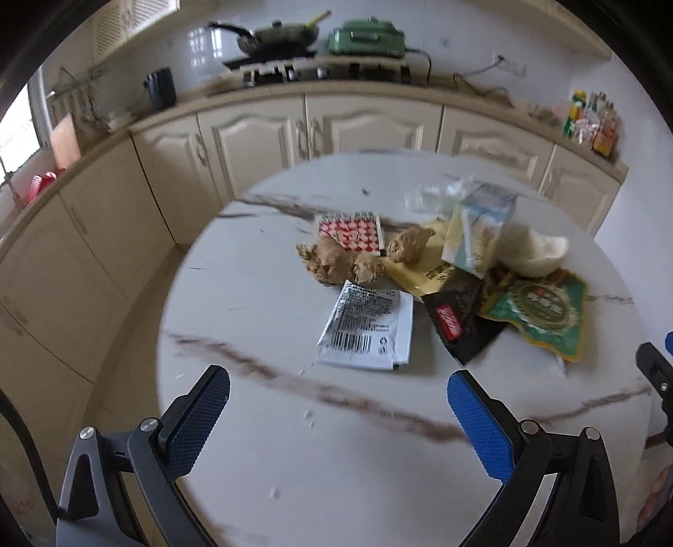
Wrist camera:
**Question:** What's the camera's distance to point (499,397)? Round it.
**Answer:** Roughly 13 centimeters.

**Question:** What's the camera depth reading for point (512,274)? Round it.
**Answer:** Roughly 18 centimeters.

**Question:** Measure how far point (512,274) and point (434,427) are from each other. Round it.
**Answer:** Roughly 14 centimeters.

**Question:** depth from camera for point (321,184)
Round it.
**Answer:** Roughly 30 centimeters.

